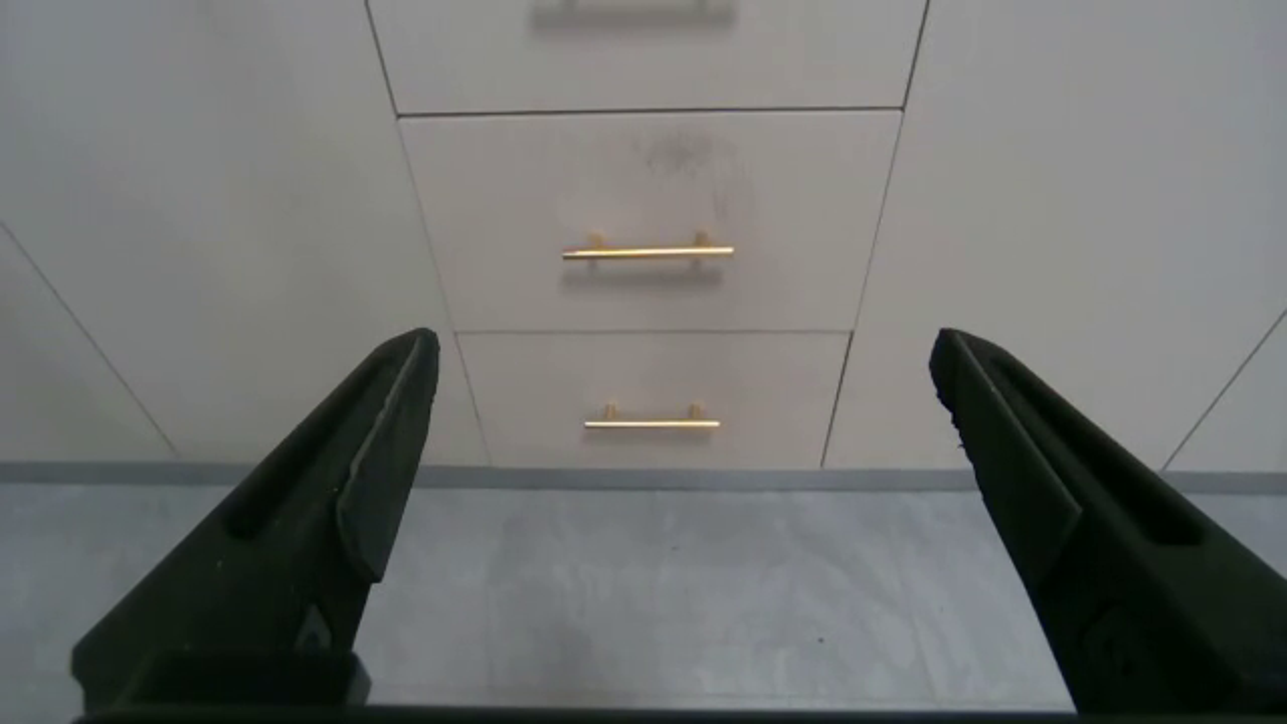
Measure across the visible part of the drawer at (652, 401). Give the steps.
True size ≈ 41.8 cm
Opposite edges: (477, 401), (833, 401)
Apparent size = 833 − 477 = 356 px
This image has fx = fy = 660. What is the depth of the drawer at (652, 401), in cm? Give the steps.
Distance from the camera = focal length × true size ÷ apparent size = 660 × 41.8 ÷ 356 = 77.5 cm
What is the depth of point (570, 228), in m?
0.611
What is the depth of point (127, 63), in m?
0.511
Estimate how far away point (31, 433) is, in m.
0.849
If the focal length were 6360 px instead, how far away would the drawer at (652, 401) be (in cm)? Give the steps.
Distance from the camera = focal length × true size ÷ apparent size = 6360 × 41.8 ÷ 356 = 746.8 cm
